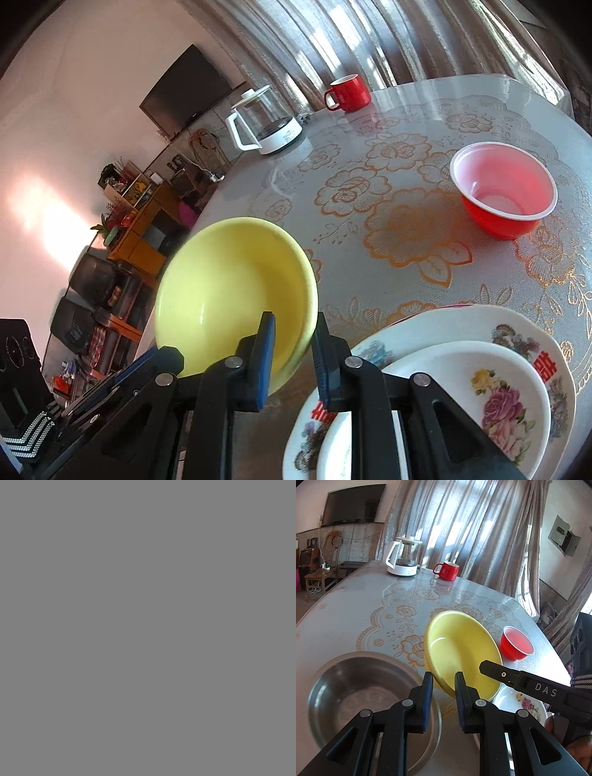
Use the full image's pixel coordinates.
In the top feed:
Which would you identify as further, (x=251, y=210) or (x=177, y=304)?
(x=251, y=210)

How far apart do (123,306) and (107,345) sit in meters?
0.496

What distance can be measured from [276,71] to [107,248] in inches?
103.86

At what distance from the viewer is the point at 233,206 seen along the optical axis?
1.573 ft

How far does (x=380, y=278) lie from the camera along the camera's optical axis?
8.04 inches

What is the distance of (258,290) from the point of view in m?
0.157

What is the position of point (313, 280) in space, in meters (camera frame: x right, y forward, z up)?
(0.011, 0.112, -0.011)

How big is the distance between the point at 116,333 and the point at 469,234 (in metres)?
2.717

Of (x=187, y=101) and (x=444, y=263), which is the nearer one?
(x=444, y=263)

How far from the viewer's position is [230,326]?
0.508 feet

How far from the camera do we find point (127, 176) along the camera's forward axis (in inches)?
94.10

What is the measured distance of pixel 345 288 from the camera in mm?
217

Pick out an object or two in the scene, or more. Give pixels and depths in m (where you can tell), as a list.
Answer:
- yellow bowl [229, 281]: 0.163 m
- red plastic bowl [503, 192]

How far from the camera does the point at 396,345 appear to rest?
0.122m

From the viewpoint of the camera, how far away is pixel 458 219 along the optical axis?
0.185 meters

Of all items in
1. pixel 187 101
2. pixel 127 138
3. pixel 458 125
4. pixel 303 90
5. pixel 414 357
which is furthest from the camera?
pixel 127 138

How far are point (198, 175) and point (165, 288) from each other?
250.4 cm

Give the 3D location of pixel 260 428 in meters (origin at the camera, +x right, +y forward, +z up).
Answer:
(-0.028, 0.167, -0.159)
